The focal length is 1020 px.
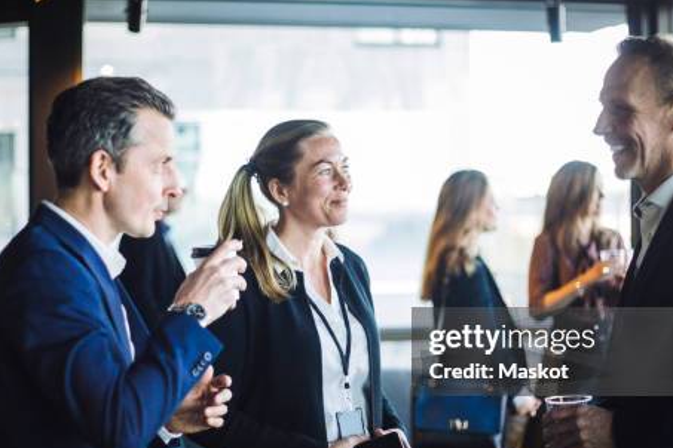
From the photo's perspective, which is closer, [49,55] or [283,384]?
[283,384]

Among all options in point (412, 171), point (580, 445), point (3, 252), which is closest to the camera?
point (3, 252)

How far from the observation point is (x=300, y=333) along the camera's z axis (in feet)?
7.22

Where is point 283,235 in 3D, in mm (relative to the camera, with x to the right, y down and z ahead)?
(-127, 27, 2429)

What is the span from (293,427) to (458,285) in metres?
2.06

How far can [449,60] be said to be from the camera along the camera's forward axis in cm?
1173

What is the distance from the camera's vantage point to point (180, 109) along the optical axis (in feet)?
32.2

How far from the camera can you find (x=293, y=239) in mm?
2409

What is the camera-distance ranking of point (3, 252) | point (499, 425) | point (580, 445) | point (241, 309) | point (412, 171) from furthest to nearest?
1. point (412, 171)
2. point (499, 425)
3. point (241, 309)
4. point (580, 445)
5. point (3, 252)

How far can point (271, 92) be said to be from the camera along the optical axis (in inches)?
425

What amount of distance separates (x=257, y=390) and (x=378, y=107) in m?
9.38

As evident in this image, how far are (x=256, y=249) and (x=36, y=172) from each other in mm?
2491

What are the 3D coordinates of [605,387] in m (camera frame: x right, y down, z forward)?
(0.52, 0.32, 1.99)

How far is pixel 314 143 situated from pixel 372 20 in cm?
280

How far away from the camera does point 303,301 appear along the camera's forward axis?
7.38 feet

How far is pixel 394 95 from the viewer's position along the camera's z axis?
37.2 feet

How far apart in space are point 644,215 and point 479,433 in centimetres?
211

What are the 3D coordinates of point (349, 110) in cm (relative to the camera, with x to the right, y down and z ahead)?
(15, -131, 1181)

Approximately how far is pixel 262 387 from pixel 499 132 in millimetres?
4319

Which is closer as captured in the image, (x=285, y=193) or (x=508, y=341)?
(x=285, y=193)

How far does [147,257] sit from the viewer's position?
12.1 ft

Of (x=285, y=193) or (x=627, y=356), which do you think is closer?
(x=627, y=356)

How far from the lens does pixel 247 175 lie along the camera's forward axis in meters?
2.48
